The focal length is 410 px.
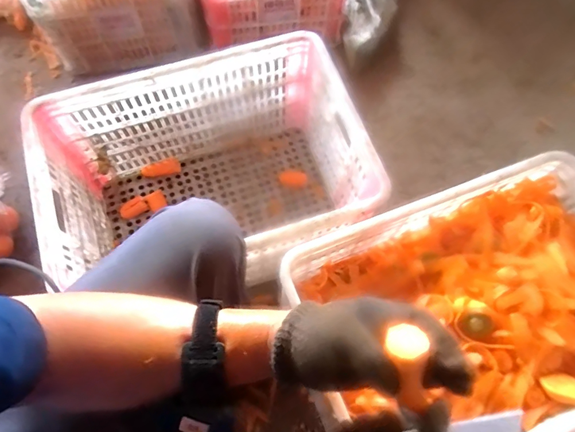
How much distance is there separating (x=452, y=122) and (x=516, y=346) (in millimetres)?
623

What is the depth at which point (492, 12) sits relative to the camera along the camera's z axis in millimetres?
1227

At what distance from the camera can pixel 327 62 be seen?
0.738 meters

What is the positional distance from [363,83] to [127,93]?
593 mm

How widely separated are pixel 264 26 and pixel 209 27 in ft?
0.432

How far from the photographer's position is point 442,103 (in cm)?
108.5

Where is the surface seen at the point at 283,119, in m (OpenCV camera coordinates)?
(-0.010, -0.218, 0.938)

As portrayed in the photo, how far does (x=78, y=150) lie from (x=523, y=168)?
784mm

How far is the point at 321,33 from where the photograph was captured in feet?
3.380

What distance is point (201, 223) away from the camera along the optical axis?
17.32 inches

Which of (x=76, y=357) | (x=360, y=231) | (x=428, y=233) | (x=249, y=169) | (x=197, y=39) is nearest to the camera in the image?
(x=76, y=357)

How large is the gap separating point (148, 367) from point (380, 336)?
0.190 m

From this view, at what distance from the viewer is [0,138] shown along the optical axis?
0.962 m

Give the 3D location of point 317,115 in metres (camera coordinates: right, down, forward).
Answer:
(0.060, -0.200, 0.828)

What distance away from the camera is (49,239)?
58.3 centimetres

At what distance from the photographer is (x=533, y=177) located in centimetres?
69.1

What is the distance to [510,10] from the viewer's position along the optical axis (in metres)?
1.237

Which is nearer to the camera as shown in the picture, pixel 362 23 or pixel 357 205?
pixel 357 205

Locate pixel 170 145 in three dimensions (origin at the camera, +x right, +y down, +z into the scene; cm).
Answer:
(-25.4, -15.3, 90.2)

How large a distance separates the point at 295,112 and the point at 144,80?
0.345 m

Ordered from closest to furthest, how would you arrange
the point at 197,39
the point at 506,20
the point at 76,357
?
1. the point at 76,357
2. the point at 197,39
3. the point at 506,20

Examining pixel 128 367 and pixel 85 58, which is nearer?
pixel 128 367

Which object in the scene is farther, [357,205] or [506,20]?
[506,20]
